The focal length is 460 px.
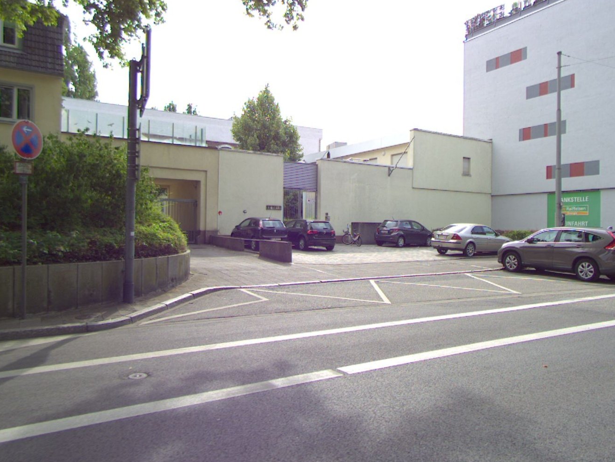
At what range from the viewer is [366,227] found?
2714 cm

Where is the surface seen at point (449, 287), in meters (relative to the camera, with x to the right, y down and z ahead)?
(3.55, 1.36, 11.63)

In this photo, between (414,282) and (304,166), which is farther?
(304,166)

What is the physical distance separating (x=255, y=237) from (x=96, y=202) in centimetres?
910

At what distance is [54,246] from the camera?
7.94m

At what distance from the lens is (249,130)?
3764 centimetres

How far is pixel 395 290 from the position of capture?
35.7 ft

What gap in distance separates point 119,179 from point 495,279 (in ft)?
33.9

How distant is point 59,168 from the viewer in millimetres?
9301

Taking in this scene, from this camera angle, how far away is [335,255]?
1798 centimetres

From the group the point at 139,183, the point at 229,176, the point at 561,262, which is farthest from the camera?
the point at 229,176

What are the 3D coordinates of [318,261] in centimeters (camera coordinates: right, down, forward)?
(36, 102, 1602)

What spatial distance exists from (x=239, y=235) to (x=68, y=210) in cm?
1196

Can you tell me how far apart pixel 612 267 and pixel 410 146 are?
18636 mm

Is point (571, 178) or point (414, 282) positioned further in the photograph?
point (571, 178)

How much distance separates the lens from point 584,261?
14390 millimetres

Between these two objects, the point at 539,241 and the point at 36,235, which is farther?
the point at 539,241

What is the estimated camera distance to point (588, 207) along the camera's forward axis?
29.5 meters

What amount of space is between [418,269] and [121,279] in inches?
387

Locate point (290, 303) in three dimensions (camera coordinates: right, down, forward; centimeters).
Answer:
(-35, 140, 926)

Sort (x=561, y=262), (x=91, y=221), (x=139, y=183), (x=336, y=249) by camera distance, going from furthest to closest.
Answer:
(x=336, y=249) > (x=561, y=262) > (x=139, y=183) > (x=91, y=221)

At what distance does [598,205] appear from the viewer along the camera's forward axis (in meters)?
29.0

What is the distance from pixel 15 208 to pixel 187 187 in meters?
17.4
